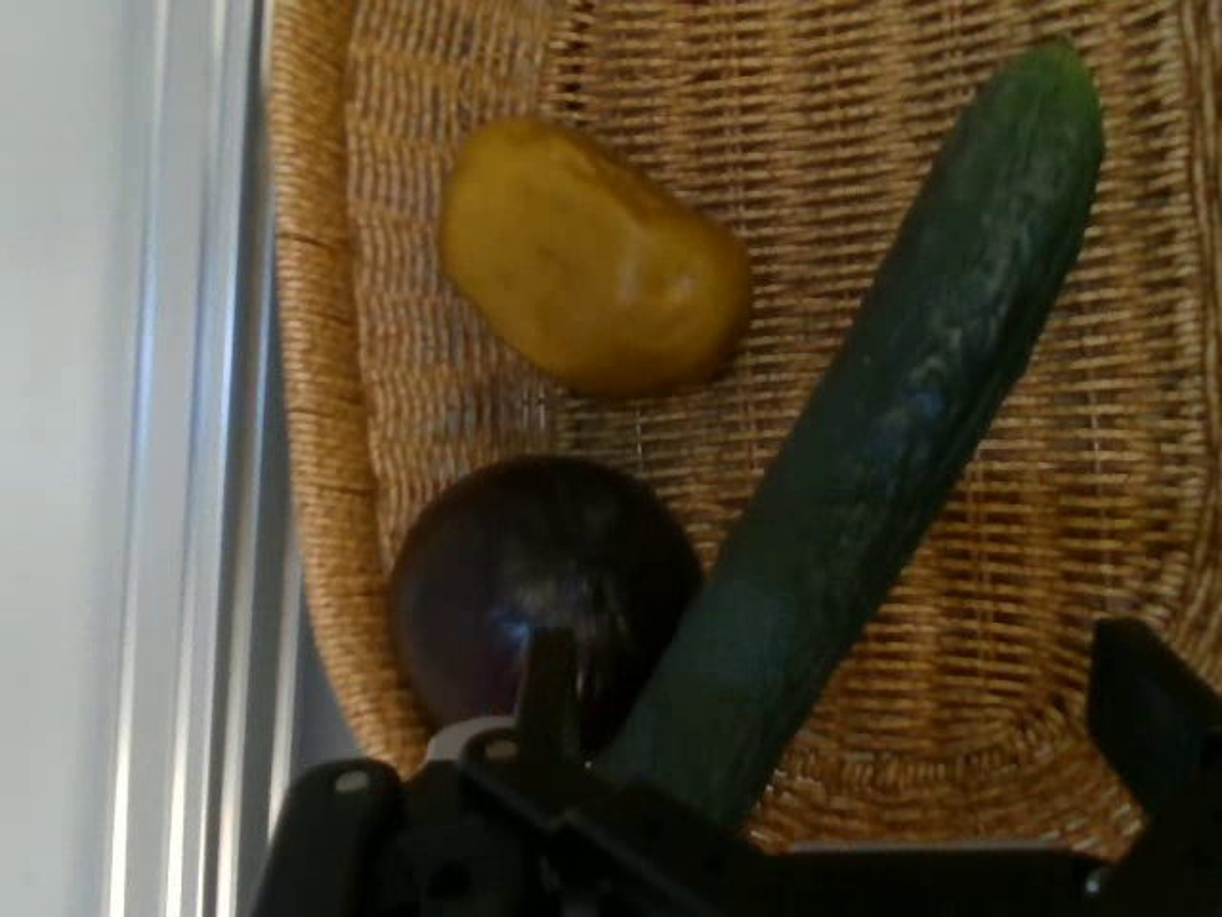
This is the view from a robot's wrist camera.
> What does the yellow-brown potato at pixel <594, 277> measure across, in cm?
Close to 5.7 cm.
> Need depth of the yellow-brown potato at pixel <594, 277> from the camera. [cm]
Around 29.3 cm.
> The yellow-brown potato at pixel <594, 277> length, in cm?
It comes to about 8.8 cm.
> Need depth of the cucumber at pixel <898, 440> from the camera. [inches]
That's 9.8 in.
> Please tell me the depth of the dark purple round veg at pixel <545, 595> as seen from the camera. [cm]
The dark purple round veg at pixel <545, 595> sits about 27.1 cm away.
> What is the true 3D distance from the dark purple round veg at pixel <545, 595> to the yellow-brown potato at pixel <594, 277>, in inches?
The distance is about 3.2 in.
